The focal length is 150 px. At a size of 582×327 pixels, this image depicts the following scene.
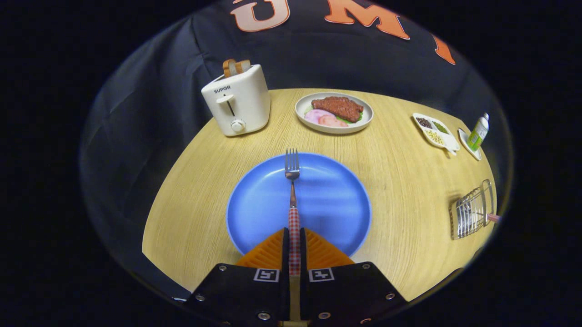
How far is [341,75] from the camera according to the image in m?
0.491

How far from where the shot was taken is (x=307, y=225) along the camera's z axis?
0.639ft

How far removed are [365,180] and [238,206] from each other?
0.215 meters

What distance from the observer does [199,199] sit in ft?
0.813

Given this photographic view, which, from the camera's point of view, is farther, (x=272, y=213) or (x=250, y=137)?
(x=250, y=137)

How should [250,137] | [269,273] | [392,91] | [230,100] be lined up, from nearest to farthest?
[269,273], [230,100], [250,137], [392,91]

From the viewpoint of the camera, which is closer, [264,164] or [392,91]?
[264,164]

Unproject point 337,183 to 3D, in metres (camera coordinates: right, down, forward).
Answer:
(0.068, 0.026, 0.228)

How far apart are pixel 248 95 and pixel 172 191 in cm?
30.8

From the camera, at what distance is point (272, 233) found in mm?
193

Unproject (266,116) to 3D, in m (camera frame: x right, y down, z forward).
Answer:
(-0.070, -0.149, 0.343)

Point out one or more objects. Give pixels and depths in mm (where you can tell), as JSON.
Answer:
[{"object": "steel fork", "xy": [292, 190]}, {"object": "round blue plate", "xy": [254, 213], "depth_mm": 212}, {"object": "wooden worktop", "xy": [404, 181], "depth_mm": 221}]

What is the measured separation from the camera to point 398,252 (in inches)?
5.82

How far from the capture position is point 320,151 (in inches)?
11.50

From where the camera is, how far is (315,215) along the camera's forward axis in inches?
7.99

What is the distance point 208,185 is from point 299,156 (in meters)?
0.195

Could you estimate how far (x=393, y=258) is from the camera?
143 millimetres

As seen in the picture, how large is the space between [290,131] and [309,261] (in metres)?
0.317
